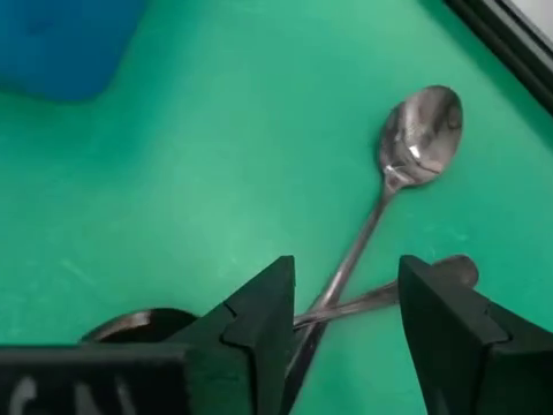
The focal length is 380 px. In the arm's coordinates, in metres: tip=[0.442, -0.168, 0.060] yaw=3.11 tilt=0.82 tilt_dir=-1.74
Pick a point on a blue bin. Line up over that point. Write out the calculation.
Blue bin: pixel (35, 46)
Where the gripper would land: (313, 311)
Offset right in the picture ~ -0.123 m
Offset up in the picture ~ 0.097 m
Picture right, in the arm's axes = (cos(yaw), sin(yaw)) = (cos(3.11), sin(3.11)) = (-1.000, 0.032)
Picture up, in the arm's axes = (-sin(yaw), cos(yaw)) = (-0.032, -1.000)
Move = offset right * picture right + offset up * picture up = -0.123 * (-1.000, 0.032) + 0.097 * (-0.032, -1.000) = (0.120, -0.101) m
Goal = tip + move = (0.442, -0.168) + (0.120, -0.101) = (0.562, -0.269) m
Length of the move = sqrt(0.120**2 + (-0.101)**2) = 0.157 m
Lined up to begin with (within 0.02 m)? 0.157 >= 0.02, so no
